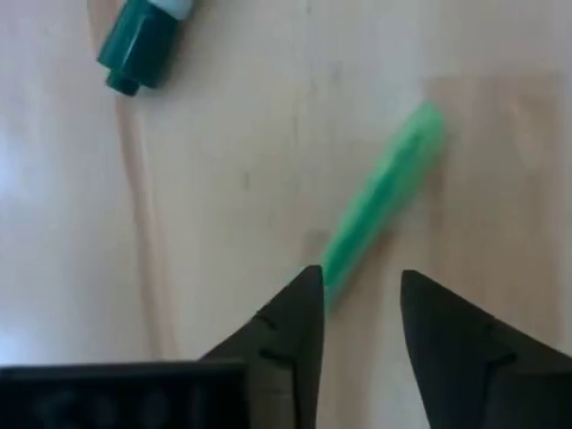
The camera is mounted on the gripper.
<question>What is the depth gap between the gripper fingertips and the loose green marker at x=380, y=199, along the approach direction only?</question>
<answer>2.5 centimetres</answer>
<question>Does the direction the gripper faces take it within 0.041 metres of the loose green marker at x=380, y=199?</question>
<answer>Yes</answer>
